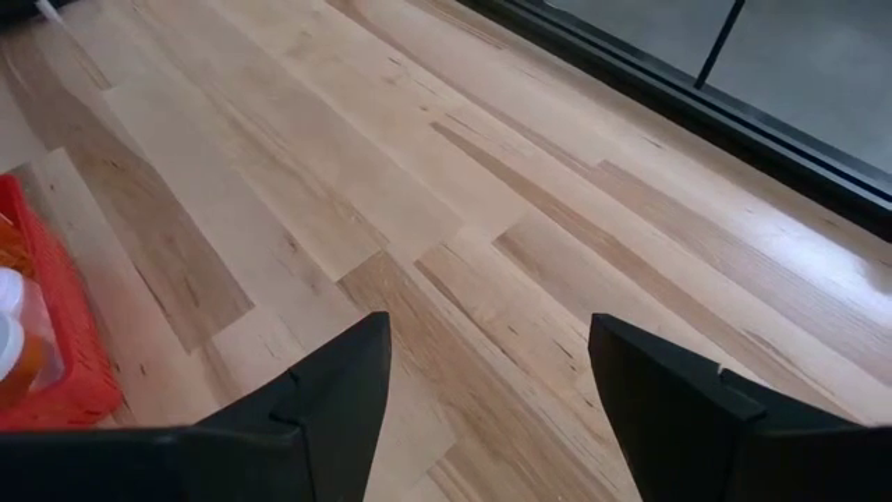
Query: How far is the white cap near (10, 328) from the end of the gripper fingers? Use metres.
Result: 0.230 meters
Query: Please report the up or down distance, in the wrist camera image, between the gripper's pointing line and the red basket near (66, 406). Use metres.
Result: 0.080 meters down
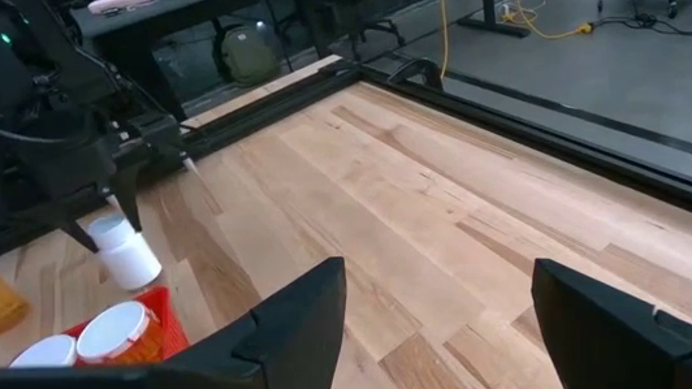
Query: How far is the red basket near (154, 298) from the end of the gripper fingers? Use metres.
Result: 0.305 meters
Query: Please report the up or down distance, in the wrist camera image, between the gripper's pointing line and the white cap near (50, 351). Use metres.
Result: 0.140 meters down
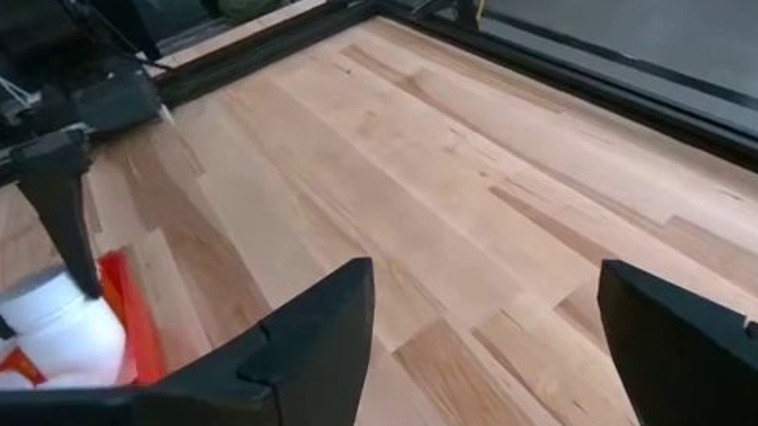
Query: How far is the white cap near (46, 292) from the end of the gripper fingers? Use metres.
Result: 0.249 meters
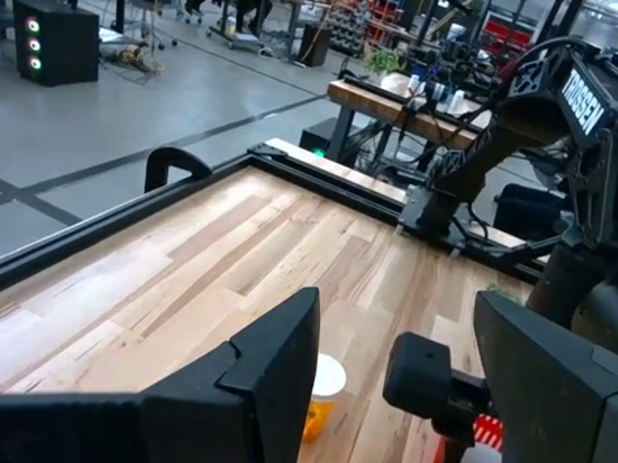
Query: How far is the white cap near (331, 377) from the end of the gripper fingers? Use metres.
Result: 0.261 meters
